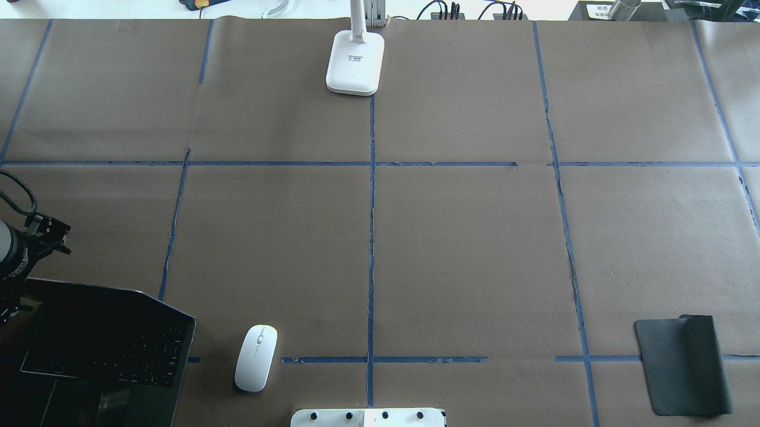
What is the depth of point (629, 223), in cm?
85.6
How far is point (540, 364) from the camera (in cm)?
75.8
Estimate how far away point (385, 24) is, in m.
1.021
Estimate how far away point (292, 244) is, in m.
0.832
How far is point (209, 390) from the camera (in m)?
0.735
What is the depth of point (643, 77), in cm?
98.4
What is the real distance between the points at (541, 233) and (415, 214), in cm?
26.0
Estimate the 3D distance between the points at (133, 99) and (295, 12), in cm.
51.1
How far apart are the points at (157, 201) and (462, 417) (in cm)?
72.9
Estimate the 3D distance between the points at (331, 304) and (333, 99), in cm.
46.6
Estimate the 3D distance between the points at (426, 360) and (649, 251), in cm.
50.1
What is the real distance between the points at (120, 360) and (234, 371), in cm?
20.0
